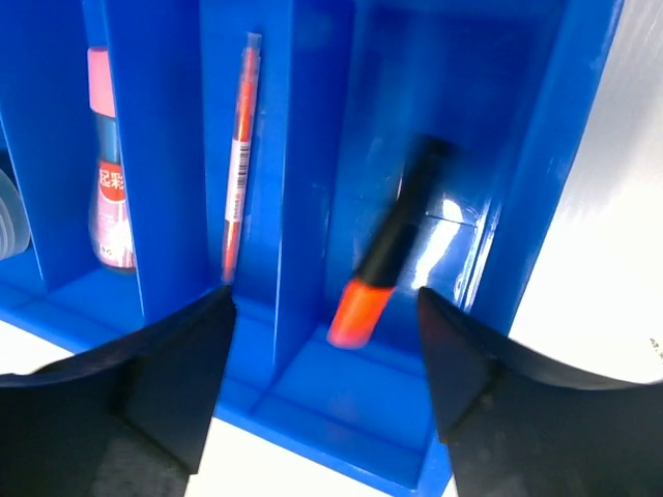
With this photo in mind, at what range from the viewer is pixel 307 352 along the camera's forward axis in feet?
0.758

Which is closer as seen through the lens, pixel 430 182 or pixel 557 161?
pixel 557 161

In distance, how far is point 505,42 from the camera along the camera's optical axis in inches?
6.47

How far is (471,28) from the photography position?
16.7 centimetres

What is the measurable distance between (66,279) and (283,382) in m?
0.165

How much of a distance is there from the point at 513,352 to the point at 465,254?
0.401 feet

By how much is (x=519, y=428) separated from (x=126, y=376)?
0.232 ft

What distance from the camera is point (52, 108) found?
228 mm

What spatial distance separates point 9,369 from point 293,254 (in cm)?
46.7

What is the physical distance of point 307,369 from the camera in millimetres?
221

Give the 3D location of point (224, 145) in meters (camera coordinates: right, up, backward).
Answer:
(-0.066, 0.057, -0.230)

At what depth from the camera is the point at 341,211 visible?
22.1cm

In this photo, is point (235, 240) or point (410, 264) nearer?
point (410, 264)

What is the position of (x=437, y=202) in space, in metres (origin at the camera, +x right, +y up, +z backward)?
(0.048, 0.021, -0.200)

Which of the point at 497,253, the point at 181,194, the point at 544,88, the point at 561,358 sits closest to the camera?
the point at 544,88

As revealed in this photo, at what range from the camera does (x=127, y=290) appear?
0.869ft

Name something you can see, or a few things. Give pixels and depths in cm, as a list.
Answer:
- blue divided plastic tray (560,124): 10.0 cm

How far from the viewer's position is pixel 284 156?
0.156 metres
